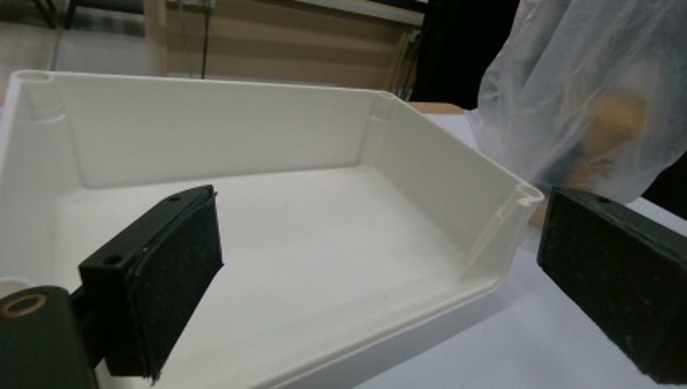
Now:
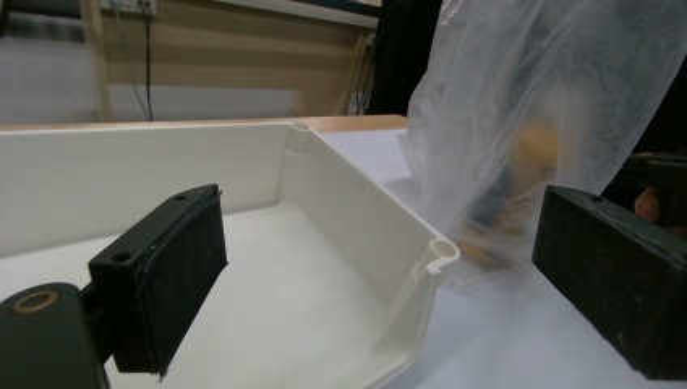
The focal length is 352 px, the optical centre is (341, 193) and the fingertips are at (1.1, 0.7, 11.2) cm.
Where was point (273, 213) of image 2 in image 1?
[352, 172]
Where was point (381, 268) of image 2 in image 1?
[462, 215]
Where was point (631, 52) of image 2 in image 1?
out of view
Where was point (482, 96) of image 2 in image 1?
[580, 59]
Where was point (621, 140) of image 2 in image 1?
out of view
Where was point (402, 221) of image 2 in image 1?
[487, 171]
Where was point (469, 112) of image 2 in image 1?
[563, 75]
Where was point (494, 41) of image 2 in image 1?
[601, 7]
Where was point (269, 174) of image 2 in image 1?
[352, 137]
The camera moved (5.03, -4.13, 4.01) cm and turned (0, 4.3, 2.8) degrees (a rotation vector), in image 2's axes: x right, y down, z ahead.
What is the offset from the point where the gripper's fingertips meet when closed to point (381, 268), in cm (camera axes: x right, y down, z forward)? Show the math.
Same point in image 1: (462, 215)
Lens distortion: small
Without the rotation = (462, 215) rotated by (0, -4.3, -2.8) degrees = (434, 209)
Shift in y = 209 - 268 = -59 px
Pixels from centre = 209 - 193 = 16 px
Depth = (focal length * move down - pixels from centre * move ahead) / shift = (352 * (-4.13) - 16 * 4.01) / (-59) = (-1453.76 - 64.16) / (-59) = -1517.92 / (-59) = 25.7 cm
Right of the camera = (x - centre x) * depth / focal length = (381 - 341) * 25.7 / 352 = 2.9 cm
Down from the camera = (y - centre y) * depth / focal length = (268 - 193) * 25.7 / 352 = 5.5 cm
Offset = (right, down, depth) - fingertips = (2.9, 5.5, 25.7) - (1.1, 0.7, 11.2) = (1.8, 4.8, 14.5) cm
Between the fingers? no
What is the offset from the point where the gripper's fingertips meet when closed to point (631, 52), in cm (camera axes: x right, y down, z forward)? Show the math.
Same point in image 1: out of view, so can't triangulate
Depth ≈ 17.3 cm
Right of the camera ≈ 14.4 cm
Down from the camera ≈ -7.0 cm
Offset = (right, down, depth) - fingertips = (14.4, -7.0, 17.3) - (1.1, 0.7, 11.2) = (13.3, -7.7, 6.1) cm
Between the fingers? no
